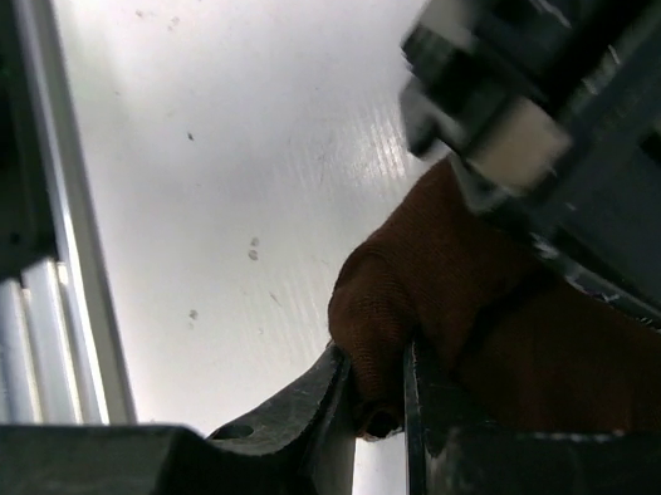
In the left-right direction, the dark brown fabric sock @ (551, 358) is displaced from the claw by 5 cm right.
